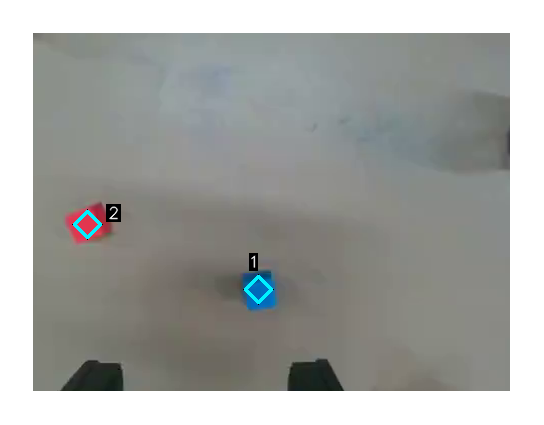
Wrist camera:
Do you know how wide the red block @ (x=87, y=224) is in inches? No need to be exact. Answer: 2 in
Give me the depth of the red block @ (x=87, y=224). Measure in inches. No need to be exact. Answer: 18 in
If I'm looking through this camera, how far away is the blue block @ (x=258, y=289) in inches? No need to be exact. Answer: 18 in
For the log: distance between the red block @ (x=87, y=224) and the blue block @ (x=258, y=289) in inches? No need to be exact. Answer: 8 in
